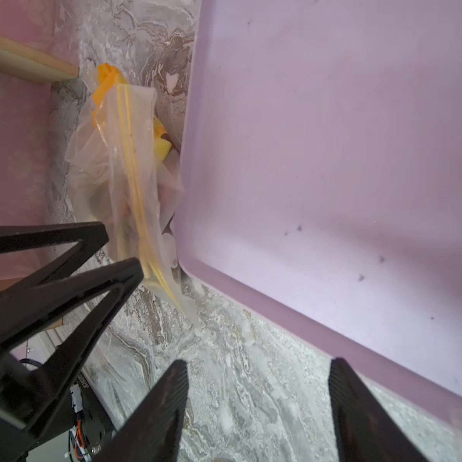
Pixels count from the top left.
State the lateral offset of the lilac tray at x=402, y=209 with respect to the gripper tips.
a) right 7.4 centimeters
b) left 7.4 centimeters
a) right 7.4 centimeters
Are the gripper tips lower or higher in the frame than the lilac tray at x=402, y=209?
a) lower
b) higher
a) lower
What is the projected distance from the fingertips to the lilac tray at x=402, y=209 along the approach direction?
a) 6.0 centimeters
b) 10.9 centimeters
a) 6.0 centimeters
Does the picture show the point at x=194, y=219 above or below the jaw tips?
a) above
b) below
a) above
